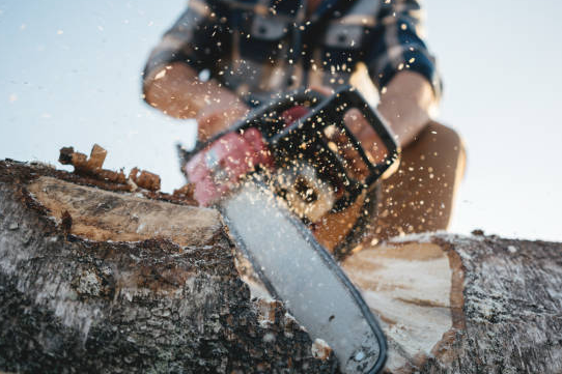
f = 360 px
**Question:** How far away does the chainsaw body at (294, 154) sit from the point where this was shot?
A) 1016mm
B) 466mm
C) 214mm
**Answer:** B)

